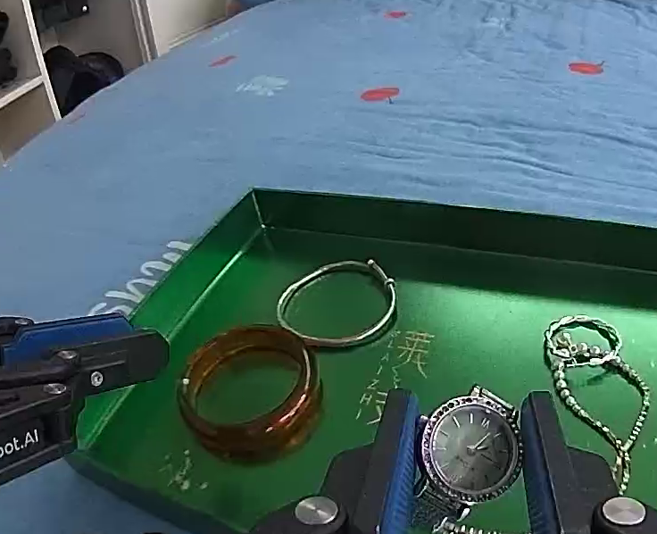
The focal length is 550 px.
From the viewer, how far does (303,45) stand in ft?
2.741

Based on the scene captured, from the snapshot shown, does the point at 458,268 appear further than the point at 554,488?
Yes

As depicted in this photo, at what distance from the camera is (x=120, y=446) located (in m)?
0.267

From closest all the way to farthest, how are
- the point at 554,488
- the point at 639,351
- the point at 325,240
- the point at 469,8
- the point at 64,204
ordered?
the point at 554,488 → the point at 639,351 → the point at 325,240 → the point at 64,204 → the point at 469,8

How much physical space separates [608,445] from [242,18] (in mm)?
1232

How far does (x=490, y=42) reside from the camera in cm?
70.4

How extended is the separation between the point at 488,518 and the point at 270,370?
0.134 m

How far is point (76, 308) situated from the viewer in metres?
0.378

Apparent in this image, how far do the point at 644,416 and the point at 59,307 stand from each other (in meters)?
0.388

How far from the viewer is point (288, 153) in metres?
0.501

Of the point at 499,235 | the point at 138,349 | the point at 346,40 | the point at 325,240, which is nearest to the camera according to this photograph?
the point at 138,349

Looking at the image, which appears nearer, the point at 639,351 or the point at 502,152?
the point at 639,351

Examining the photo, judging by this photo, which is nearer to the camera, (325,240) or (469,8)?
(325,240)

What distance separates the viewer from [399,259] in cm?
33.6

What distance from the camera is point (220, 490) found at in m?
0.235

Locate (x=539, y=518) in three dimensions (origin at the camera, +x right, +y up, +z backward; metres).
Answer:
(0.033, -0.042, -0.079)

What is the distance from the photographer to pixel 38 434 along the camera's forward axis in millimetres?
126

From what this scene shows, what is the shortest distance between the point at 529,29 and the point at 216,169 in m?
0.531

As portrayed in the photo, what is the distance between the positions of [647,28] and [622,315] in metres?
0.700

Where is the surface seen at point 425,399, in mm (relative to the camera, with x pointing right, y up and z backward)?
(44, -62, -251)

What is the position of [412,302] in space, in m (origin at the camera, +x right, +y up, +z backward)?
(0.047, -0.020, -0.306)

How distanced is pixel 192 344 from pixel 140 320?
34mm

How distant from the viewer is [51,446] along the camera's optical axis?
0.127 meters
